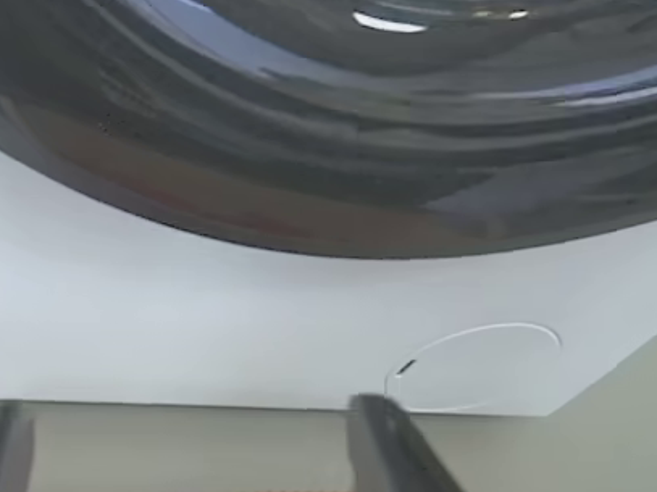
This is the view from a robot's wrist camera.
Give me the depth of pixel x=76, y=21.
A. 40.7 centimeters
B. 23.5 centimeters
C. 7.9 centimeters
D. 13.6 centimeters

B. 23.5 centimeters

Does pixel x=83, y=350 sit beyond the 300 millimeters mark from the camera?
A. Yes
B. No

A. Yes

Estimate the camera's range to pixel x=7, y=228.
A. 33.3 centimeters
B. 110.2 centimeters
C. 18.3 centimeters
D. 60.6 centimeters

A. 33.3 centimeters

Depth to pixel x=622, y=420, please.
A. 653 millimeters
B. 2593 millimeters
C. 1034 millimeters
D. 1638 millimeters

A. 653 millimeters

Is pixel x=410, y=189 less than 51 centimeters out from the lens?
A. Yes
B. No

A. Yes

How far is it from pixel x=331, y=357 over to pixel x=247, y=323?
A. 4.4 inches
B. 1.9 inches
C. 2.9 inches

C. 2.9 inches

